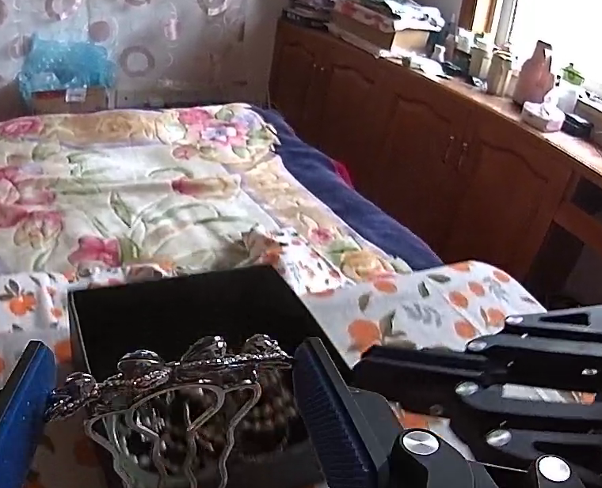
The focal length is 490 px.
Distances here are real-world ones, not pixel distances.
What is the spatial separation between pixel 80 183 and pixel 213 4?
4.215 feet

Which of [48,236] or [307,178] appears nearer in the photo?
[48,236]

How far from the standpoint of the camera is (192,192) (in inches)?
41.21

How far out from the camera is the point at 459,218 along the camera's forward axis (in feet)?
5.029

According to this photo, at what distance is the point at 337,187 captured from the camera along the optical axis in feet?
4.008

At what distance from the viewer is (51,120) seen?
45.78 inches

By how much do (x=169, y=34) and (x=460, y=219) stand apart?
1366mm

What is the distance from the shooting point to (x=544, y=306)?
4.881 feet

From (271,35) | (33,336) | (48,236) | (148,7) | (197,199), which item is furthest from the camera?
(271,35)

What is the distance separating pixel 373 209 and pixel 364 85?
0.823 metres

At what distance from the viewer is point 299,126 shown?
7.099 feet

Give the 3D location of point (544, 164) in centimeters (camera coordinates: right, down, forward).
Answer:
(70.2, -20.7, 124.6)

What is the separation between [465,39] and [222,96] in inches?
43.92

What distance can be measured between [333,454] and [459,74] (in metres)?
1.820

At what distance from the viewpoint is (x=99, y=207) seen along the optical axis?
91.1cm

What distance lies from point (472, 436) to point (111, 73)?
1952 millimetres

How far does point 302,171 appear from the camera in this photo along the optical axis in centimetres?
126.7

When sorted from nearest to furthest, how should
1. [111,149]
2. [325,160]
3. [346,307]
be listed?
1. [346,307]
2. [111,149]
3. [325,160]

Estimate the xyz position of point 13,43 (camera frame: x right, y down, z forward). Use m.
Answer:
(-1.087, -0.798, 1.544)

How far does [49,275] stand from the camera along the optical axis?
679 millimetres

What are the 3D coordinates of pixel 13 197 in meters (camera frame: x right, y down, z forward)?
(-0.585, -0.095, 0.871)

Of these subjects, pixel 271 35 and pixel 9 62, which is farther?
pixel 271 35
